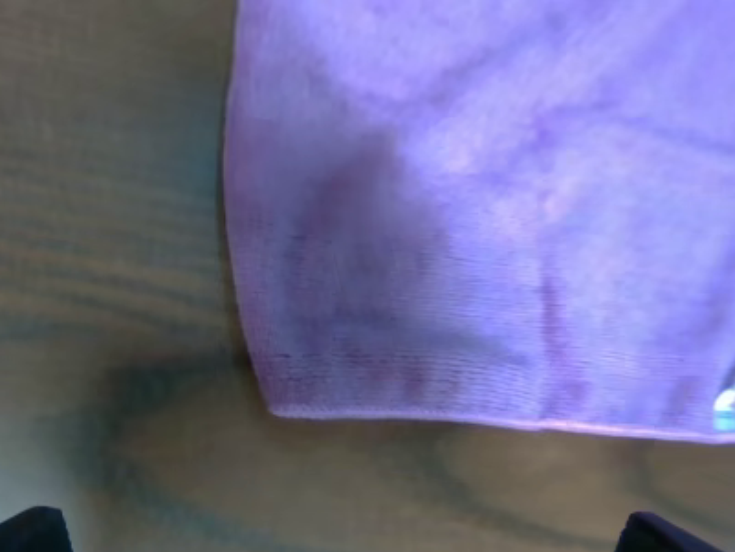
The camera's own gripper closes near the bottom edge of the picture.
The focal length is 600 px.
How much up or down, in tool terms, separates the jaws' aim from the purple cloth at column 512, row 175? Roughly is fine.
Up by 0.02 m
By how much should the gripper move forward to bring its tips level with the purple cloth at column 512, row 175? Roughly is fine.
0.18 m
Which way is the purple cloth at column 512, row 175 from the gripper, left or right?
Right
